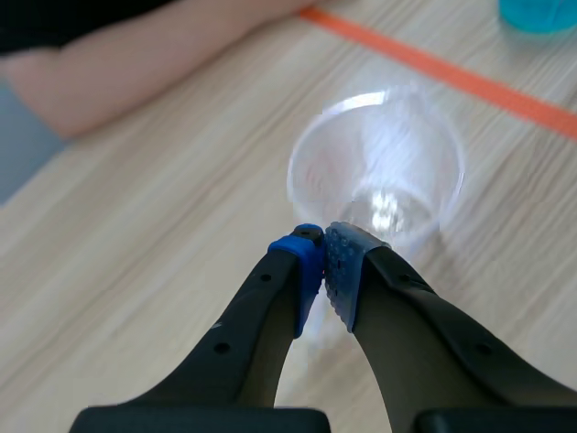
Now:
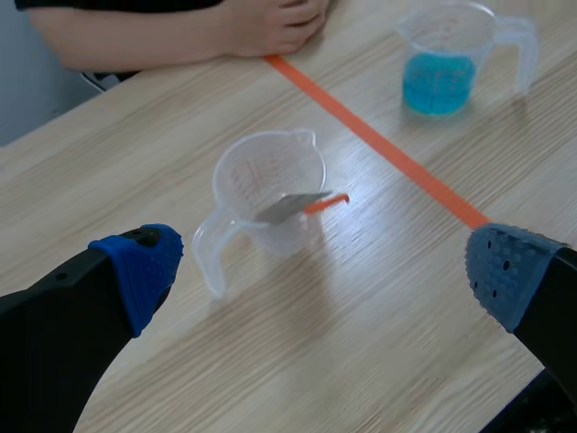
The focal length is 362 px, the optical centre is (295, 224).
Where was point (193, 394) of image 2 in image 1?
out of view
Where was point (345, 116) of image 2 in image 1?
[426, 63]
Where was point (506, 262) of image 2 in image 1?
on the gripper
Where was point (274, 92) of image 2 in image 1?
[321, 53]
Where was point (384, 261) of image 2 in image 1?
[542, 254]
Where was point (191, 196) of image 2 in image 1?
[249, 207]
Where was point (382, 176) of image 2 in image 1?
[502, 133]
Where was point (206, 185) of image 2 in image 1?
[264, 189]
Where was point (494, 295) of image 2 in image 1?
on the gripper
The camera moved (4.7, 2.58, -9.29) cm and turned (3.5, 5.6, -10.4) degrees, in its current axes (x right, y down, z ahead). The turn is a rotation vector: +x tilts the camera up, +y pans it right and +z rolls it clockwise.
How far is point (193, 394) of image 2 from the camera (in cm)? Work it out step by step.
In image 1: out of view, so can't triangulate
Depth ≈ 30.1 cm
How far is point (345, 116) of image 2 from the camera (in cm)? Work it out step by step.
In image 1: (426, 63)
Lens distortion: small
Without the rotation = (426, 63) rotated by (-3.5, -5.6, 10.4) degrees = (408, 115)
Disparity in x = 408 - 345 = 63 px
Pixels from centre = 408 - 295 = 113 px
Depth = (focal length × move right - pixels from centre × move ahead) / disparity = (362 × 4.7 - 113 × (-9.29)) / 63 = (1701.4 - (-1049.77)) / 63 = 2751.17 / 63 = 43.7 cm
